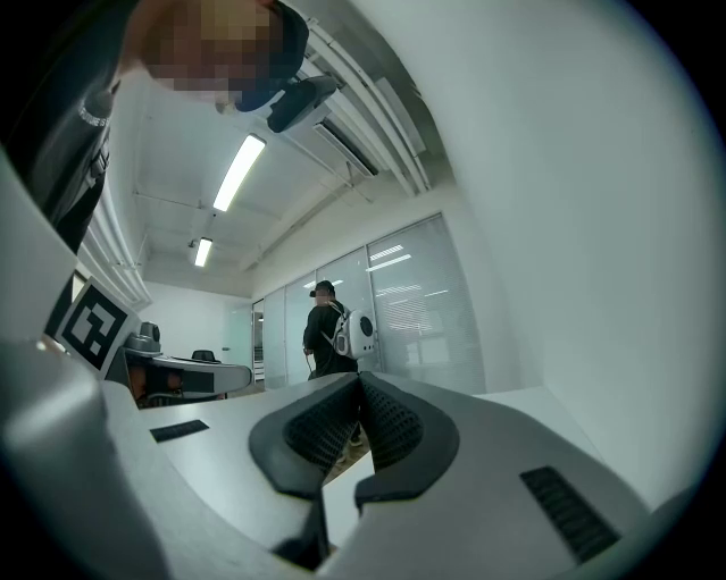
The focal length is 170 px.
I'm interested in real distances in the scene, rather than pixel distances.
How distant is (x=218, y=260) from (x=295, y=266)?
261.3 cm

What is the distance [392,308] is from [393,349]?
469 millimetres

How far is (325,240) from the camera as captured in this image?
2887 millimetres

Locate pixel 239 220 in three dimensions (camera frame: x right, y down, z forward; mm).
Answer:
(-2390, -1341, 2763)

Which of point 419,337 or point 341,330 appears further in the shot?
point 419,337

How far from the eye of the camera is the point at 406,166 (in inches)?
66.22

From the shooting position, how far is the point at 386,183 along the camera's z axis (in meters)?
2.274

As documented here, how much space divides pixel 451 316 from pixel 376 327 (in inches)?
34.42

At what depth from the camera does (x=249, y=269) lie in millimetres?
4794

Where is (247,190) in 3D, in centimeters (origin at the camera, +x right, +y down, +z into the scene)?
(-182.7, -158.2, 218.0)

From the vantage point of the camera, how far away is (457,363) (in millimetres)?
1462

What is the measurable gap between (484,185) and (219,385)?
1258mm

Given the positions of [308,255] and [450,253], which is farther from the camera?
[308,255]

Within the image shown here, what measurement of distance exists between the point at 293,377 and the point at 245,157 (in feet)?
10.967

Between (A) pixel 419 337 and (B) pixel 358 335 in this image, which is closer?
(B) pixel 358 335

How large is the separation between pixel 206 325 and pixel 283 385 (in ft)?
8.538

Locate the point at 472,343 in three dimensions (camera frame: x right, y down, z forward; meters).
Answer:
(1.017, 0.498, 1.415)

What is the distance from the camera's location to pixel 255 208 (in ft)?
8.556

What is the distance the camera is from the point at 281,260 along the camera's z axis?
3.760 m

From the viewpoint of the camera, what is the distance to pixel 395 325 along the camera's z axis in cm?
191.2

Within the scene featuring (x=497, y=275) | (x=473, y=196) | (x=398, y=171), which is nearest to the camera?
(x=473, y=196)

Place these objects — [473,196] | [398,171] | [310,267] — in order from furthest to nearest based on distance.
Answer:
[310,267] > [398,171] > [473,196]

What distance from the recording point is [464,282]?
1.541 m
